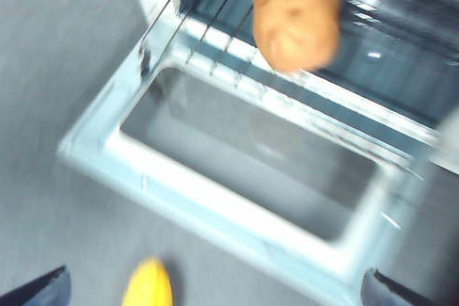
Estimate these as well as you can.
Operator: The oven: still ahead of the fingertips after they advance 400 mm in the direction they face?
Robot: No.
Operator: The potato: still ahead of the fingertips after they advance 100 mm in the direction they face?
Robot: Yes.
Operator: Find the gripper displacement, left-right and up-down in the camera view, that aligns it with the potato. (Unit: mm) Reply in plain English.
Robot: The end effector points straight at the potato after shifting 49 mm right and 89 mm up.
Operator: Test item: indicate whether the oven is located left or right of the gripper. Reply in plain English.
Robot: To bring the tool in line with the oven, nudge it right.
